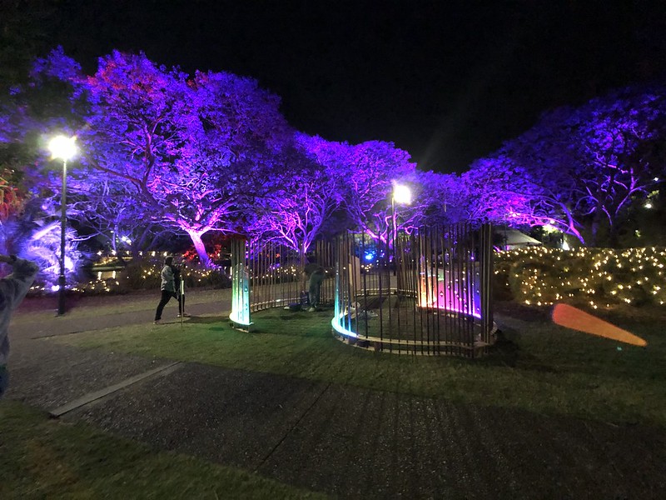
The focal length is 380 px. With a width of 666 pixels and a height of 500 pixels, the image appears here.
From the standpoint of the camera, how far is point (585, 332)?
294 inches

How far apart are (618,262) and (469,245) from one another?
5.30 m

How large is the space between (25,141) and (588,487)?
15.3 metres

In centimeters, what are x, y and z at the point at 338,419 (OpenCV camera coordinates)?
(6, 175, 393)

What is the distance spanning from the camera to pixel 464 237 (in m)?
6.34

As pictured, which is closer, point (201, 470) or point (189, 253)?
point (201, 470)

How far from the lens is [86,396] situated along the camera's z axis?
4.63 meters

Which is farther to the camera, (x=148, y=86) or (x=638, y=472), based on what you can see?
(x=148, y=86)

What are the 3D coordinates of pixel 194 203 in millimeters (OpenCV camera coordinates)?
(-7653, -2551, 20953)

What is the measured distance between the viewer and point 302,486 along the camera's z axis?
2.87 m

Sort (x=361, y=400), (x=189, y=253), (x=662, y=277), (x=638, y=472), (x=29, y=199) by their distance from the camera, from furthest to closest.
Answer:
(x=189, y=253) > (x=29, y=199) > (x=662, y=277) > (x=361, y=400) > (x=638, y=472)

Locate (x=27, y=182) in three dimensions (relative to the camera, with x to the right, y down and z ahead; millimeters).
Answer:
(-12540, -2747, 15555)

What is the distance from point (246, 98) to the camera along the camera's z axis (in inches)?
776

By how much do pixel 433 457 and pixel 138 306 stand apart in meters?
11.9

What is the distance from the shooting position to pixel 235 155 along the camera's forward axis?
20.6m

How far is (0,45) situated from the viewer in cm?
793

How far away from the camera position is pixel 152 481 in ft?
9.63

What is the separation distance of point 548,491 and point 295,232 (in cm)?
2542

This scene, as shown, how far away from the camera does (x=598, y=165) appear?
19.9 metres

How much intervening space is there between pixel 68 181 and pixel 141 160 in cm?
387

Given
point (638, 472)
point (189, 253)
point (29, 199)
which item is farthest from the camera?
point (189, 253)

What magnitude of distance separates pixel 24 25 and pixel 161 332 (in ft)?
22.8

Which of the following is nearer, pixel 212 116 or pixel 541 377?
pixel 541 377
